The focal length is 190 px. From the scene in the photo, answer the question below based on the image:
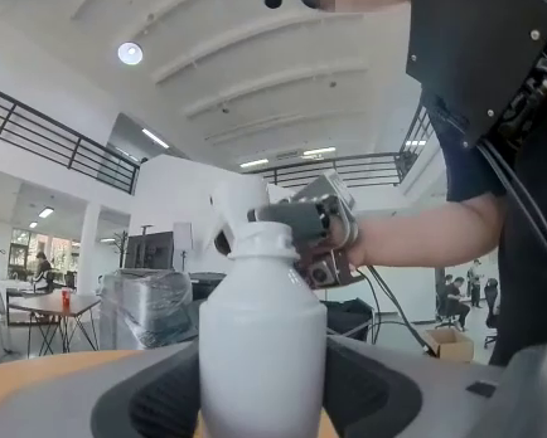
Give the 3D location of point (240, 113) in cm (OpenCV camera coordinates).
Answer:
(-122.5, -410.7, 691.8)

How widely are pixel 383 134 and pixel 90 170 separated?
10077 mm

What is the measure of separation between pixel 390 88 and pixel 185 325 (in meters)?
8.264

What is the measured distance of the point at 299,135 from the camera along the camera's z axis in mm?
7873

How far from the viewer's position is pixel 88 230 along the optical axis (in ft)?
10.291

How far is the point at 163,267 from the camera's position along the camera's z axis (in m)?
2.884

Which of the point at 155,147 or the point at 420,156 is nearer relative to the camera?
the point at 420,156

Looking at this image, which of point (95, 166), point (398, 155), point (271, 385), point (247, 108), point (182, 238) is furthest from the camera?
point (247, 108)

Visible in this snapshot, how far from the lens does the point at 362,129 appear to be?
725.4 centimetres

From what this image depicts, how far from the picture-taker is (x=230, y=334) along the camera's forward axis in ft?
0.492

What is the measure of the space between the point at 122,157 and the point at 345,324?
6.070m

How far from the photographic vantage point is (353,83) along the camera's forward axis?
5555 millimetres

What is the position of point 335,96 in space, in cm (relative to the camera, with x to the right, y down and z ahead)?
(221.6, -435.0, 610.4)

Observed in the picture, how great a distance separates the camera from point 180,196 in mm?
3811

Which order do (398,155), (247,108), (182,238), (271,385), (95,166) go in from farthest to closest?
(247,108) → (398,155) → (95,166) → (182,238) → (271,385)

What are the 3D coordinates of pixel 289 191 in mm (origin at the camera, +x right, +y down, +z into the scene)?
(265, -458, 3196)

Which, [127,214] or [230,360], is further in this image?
[127,214]

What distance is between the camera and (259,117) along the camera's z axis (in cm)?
711.7

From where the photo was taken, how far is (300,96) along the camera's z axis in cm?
622.3

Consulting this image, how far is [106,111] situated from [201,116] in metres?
3.661

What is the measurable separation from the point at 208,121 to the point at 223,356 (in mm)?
8528

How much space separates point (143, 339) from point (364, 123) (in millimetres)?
8894

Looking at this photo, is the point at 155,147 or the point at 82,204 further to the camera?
the point at 155,147
